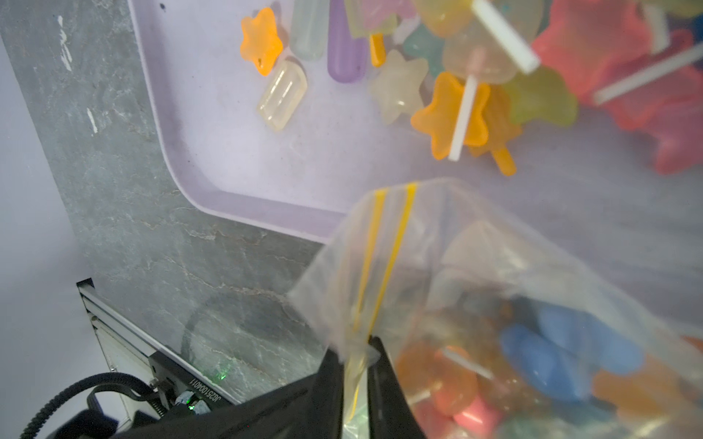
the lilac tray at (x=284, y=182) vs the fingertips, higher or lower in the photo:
higher
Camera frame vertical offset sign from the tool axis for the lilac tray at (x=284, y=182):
up
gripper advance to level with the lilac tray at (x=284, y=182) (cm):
5.5
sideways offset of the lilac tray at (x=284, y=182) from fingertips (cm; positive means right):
-3.5
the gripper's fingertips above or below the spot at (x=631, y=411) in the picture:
above
